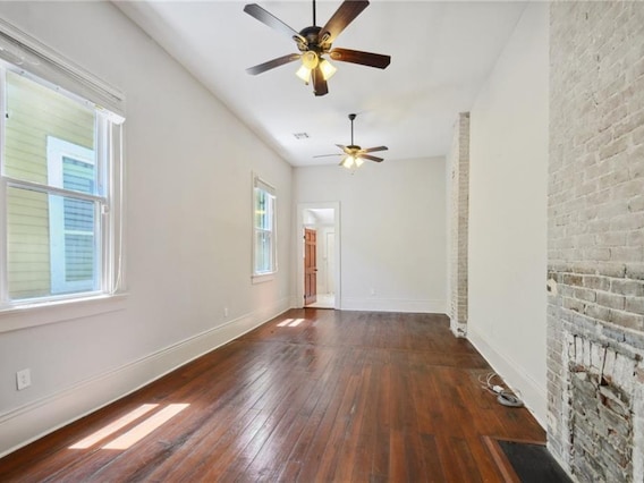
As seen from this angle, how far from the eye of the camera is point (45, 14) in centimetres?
212

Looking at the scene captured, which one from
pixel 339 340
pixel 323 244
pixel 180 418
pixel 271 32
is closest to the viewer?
pixel 180 418

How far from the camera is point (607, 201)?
1.49 m

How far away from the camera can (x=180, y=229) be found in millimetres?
3442

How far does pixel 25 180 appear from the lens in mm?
2033

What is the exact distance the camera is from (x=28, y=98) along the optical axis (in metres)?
2.08

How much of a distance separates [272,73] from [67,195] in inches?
92.3

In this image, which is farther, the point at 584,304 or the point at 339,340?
the point at 339,340

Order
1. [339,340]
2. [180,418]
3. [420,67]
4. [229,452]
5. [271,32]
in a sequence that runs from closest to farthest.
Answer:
[229,452], [180,418], [271,32], [420,67], [339,340]

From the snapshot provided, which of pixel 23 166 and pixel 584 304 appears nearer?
pixel 584 304

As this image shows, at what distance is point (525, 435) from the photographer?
2.11 m

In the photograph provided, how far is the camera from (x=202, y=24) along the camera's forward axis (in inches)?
109

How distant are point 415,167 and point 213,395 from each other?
5.75m

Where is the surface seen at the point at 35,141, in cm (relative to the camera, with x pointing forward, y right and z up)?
(212, -191, 67)

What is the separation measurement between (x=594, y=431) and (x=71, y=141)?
12.4 feet

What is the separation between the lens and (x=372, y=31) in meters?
2.80

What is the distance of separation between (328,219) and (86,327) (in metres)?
7.73

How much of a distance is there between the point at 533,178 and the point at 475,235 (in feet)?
6.08

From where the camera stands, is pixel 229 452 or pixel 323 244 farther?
pixel 323 244

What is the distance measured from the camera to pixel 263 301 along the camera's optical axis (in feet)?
18.5

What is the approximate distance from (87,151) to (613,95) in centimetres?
339

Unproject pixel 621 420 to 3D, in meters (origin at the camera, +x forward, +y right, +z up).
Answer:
(1.40, 1.37, -0.81)

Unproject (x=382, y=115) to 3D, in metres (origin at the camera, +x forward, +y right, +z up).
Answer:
(4.55, 0.89, 1.84)
